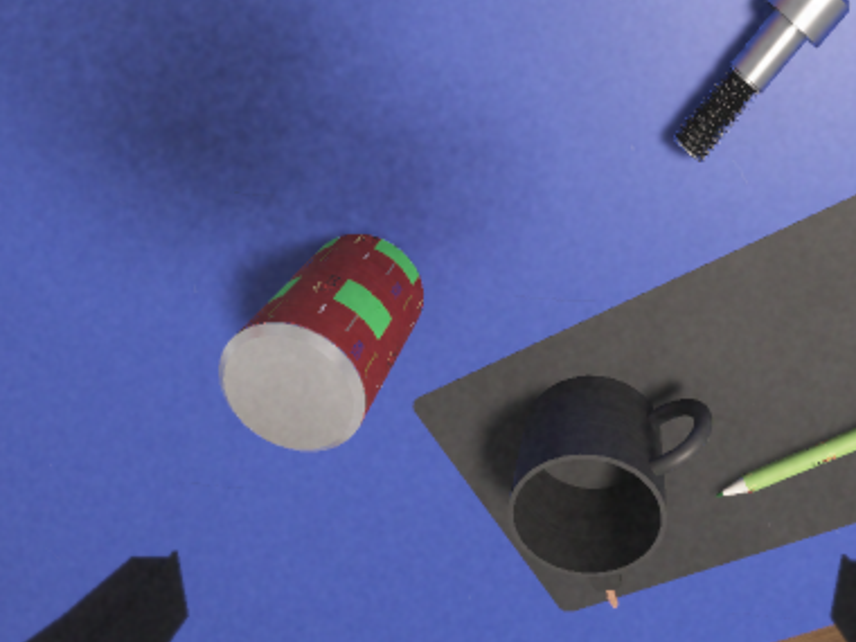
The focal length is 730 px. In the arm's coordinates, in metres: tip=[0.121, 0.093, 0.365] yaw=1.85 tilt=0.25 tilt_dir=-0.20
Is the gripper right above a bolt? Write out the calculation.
Bolt: at (789, 25)
Spot straight below the gripper: (592, 128)
Offset right in the picture ≈ 0.081 m
Offset up in the picture ≈ 0.050 m
Picture right, in the arm's axes = (cos(yaw), sin(yaw)) = (cos(1.85), sin(1.85)) = (-0.276, 0.961)
Picture up, in the arm's axes = (-sin(yaw), cos(yaw)) = (-0.961, -0.276)
Move = offset right × picture right + offset up × picture up = 0.081 × (-0.276, 0.961) + 0.050 × (-0.961, -0.276) = (-0.070, 0.064) m
New position = tip + move = (0.121, 0.093) + (-0.070, 0.064) = (0.051, 0.157) m
Distance to move = √((-0.070)² + 0.064²) = 0.095 m
Lined up (within 0.02 m)? 0.095 ≥ 0.02, so no
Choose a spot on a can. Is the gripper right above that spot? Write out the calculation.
Can: at (323, 345)
Spot straight below the gripper: (592, 128)
Offset right in the picture ≈ -0.104 m
Offset up in the picture ≈ -0.067 m
Picture right, in the arm's axes = (cos(yaw), sin(yaw)) = (cos(1.85), sin(1.85)) = (-0.276, 0.961)
Picture up, in the arm's axes = (-sin(yaw), cos(yaw)) = (-0.961, -0.276)
Move = offset right × picture right + offset up × picture up = -0.104 × (-0.276, 0.961) + (-0.067) × (-0.961, -0.276) = (0.093, -0.081) m
New position = tip + move = (0.121, 0.093) + (0.093, -0.081) = (0.214, 0.012) m
Distance to move = √(0.093² + (-0.081)²) = 0.123 m
Lined up (within 0.02 m)? 0.123 ≥ 0.02, so no
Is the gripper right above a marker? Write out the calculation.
Marker: at (823, 451)
Spot straight below the gripper: (592, 128)
Offset right in the picture ≈ 0.150 m
Offset up in the picture ≈ -0.174 m
Picture right, in the arm's axes = (cos(yaw), sin(yaw)) = (cos(1.85), sin(1.85)) = (-0.276, 0.961)
Picture up, in the arm's axes = (-sin(yaw), cos(yaw)) = (-0.961, -0.276)
Move = offset right × picture right + offset up × picture up = 0.150 × (-0.276, 0.961) + (-0.174) × (-0.961, -0.276) = (0.126, 0.192) m
New position = tip + move = (0.121, 0.093) + (0.126, 0.192) = (0.247, 0.285) m
Distance to move = √(0.126² + 0.192²) = 0.230 m
Lined up (within 0.02 m)? 0.230 ≥ 0.02, so no
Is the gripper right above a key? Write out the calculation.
Key: at (607, 586)
Spot straight below the gripper: (592, 128)
Offset right in the picture ≈ 0.031 m
Offset up in the picture ≈ -0.310 m
Picture right, in the arm's axes = (cos(yaw), sin(yaw)) = (cos(1.85), sin(1.85)) = (-0.276, 0.961)
Picture up, in the arm's axes = (-sin(yaw), cos(yaw)) = (-0.961, -0.276)
Move = offset right × picture right + offset up × picture up = 0.031 × (-0.276, 0.961) + (-0.310) × (-0.961, -0.276) = (0.289, 0.115) m
New position = tip + move = (0.121, 0.093) + (0.289, 0.115) = (0.410, 0.208) m
Distance to move = √(0.289² + 0.115²) = 0.311 m
Lined up (within 0.02 m)? 0.311 ≥ 0.02, so no
